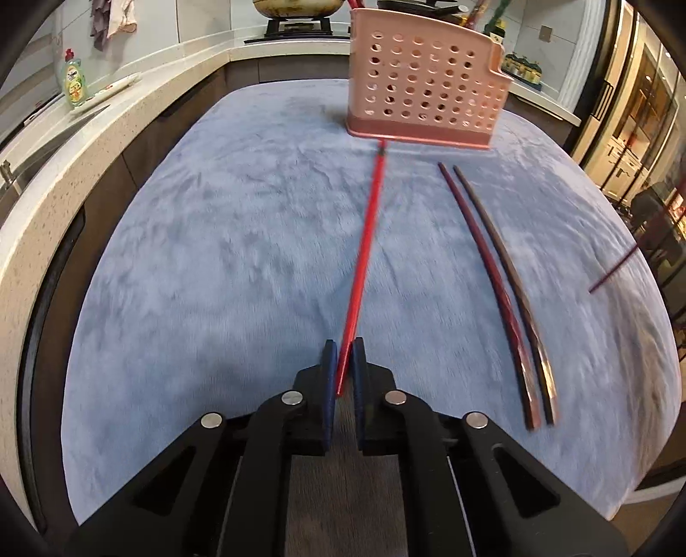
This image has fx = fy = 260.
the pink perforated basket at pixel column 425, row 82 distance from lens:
198 mm
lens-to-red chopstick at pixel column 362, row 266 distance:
158 mm
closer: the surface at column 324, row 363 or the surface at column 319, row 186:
the surface at column 324, row 363
